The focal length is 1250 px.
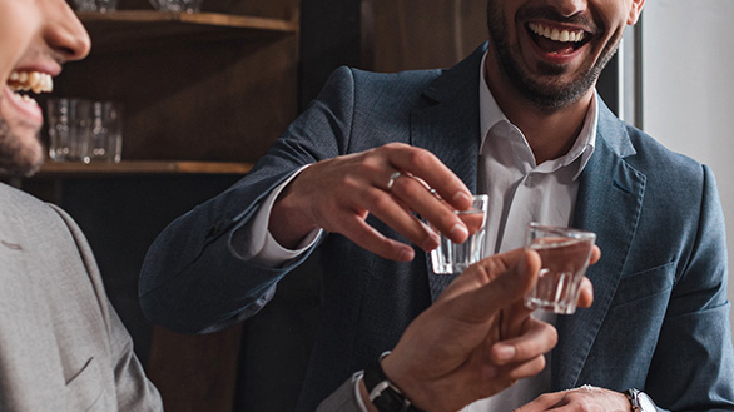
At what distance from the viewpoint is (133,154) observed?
3.76 m

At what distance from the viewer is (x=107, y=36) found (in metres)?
3.41

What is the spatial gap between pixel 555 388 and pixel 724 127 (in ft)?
4.79

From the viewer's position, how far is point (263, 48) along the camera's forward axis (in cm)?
341

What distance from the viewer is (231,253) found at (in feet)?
5.34

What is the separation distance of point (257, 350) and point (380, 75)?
5.38ft

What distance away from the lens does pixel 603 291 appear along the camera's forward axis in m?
1.73

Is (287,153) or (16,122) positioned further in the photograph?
(287,153)

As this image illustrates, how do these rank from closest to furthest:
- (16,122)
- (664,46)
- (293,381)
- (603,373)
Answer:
1. (16,122)
2. (603,373)
3. (664,46)
4. (293,381)

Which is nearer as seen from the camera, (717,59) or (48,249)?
(48,249)

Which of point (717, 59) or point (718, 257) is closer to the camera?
point (718, 257)

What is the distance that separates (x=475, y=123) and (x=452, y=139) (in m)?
0.04

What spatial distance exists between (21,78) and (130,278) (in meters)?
2.52

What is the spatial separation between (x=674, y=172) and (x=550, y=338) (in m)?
0.71

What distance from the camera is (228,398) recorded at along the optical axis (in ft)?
11.3

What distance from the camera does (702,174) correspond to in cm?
184

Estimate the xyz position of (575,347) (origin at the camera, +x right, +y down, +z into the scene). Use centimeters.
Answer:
(29, 20, 170)

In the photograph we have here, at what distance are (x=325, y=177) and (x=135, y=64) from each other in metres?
2.35

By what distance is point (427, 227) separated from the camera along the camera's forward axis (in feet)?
4.49

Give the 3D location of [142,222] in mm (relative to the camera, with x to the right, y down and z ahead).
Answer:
(-656, 47, 3724)

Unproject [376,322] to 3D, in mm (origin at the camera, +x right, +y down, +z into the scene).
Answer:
(14, 162, 1738)

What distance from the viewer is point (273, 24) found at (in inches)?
130

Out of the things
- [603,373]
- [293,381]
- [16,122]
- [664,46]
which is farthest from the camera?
[293,381]
